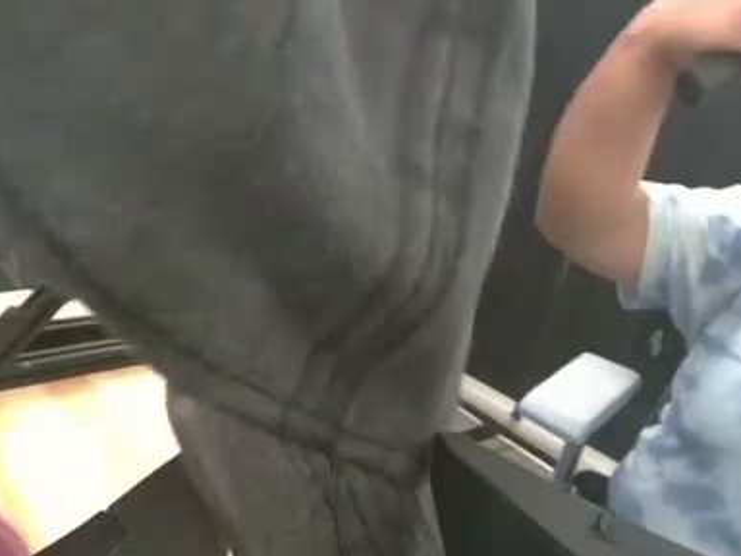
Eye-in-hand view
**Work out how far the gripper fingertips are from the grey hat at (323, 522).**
0.012 meters

